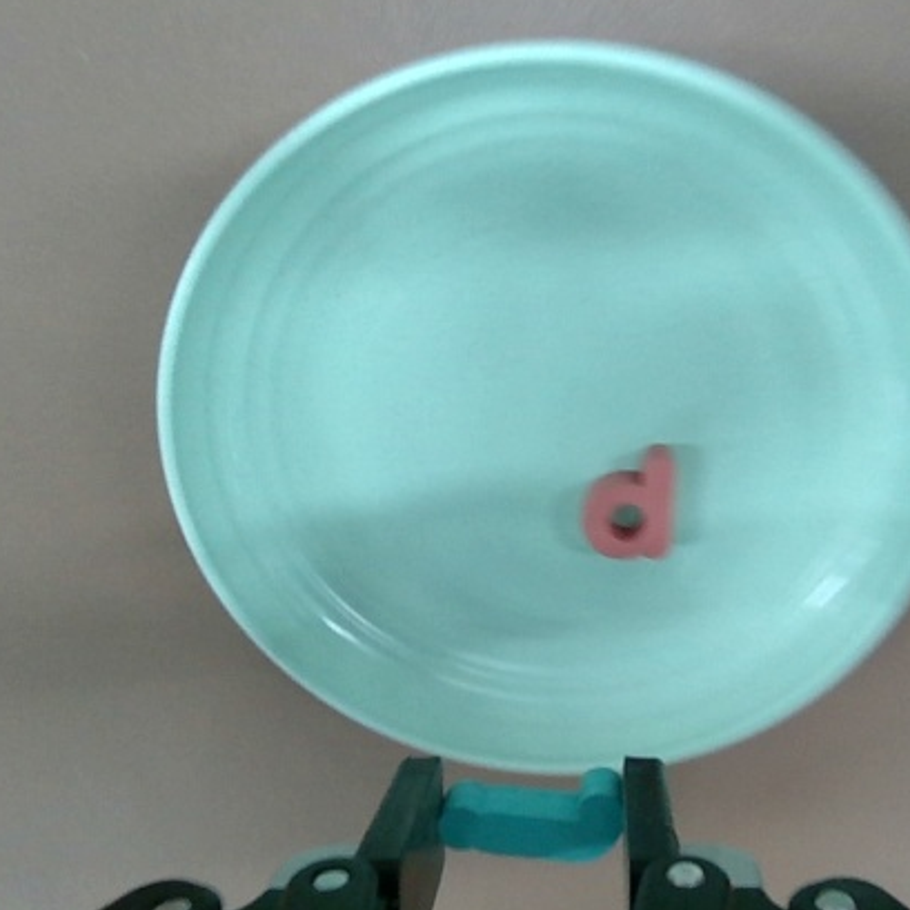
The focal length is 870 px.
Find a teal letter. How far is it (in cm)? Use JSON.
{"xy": [523, 815], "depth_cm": 14.6}
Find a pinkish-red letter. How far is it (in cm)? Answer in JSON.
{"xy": [635, 503], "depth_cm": 23.8}
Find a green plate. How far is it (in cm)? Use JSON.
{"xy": [310, 272], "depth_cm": 20.7}
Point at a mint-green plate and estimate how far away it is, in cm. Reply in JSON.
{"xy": [357, 337], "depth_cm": 21.9}
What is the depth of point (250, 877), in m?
0.319
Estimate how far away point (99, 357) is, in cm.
22.6
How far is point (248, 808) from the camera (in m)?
0.302
